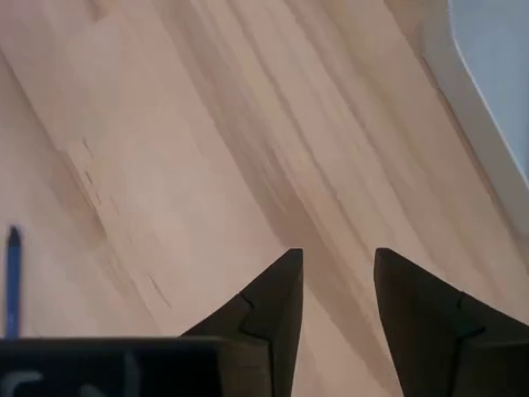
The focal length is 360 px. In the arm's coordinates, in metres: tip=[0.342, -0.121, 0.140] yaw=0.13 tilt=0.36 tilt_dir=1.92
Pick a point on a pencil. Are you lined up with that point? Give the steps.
Pencil: at (12, 277)
Going straight down, the gripper lands at: (342, 226)
Error right in the image: about -0.245 m
Error up in the image: about -0.041 m
Image right, in the arm's axes = (cos(yaw), sin(yaw)) = (cos(0.13), sin(0.13)) = (0.992, 0.130)
Image up, in the arm's axes = (-sin(yaw), cos(yaw)) = (-0.130, 0.992)
Move = error right * image right + error up * image up = -0.245 * (0.992, 0.130) + (-0.041) * (-0.130, 0.992) = (-0.238, -0.073) m
Goal = tip + move = (0.342, -0.121) + (-0.238, -0.073) = (0.104, -0.194) m
Distance to move = sqrt((-0.238)^2 + (-0.073)^2) = 0.249 m
Lined up (within 0.02 m)? 0.249 >= 0.02, so no
